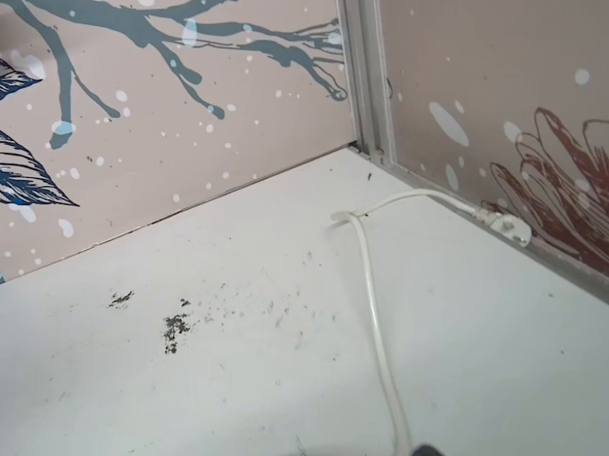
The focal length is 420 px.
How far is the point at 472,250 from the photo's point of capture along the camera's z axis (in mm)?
398

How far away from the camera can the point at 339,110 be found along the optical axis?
640mm

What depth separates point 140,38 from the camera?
0.50 m

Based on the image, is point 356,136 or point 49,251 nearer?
point 49,251

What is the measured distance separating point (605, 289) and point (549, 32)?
0.19 meters

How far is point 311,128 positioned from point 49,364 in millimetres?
450

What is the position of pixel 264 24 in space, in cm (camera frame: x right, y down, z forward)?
(-5.5, -24.7, 55.3)

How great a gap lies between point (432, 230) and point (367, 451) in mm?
216

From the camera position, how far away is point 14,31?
0.44 meters

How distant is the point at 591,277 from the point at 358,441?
26.1 cm

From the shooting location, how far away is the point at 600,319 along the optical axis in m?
0.32

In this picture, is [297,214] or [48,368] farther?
[297,214]

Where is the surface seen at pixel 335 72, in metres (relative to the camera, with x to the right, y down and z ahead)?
(0.037, -0.202, 0.614)

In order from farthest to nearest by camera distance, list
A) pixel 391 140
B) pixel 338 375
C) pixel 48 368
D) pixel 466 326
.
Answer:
pixel 391 140, pixel 48 368, pixel 466 326, pixel 338 375

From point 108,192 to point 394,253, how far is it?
385mm

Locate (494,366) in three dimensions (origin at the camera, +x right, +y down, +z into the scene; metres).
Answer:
(0.113, 0.081, 0.304)

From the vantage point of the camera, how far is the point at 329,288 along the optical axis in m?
0.39

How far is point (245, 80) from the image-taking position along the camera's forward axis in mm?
572

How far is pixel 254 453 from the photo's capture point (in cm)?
27.0

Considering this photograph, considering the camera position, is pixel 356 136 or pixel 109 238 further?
pixel 356 136

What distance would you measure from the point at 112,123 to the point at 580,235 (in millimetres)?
504

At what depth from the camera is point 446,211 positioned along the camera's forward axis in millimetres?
452

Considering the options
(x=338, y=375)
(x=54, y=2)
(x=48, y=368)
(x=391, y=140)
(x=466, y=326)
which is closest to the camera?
(x=338, y=375)
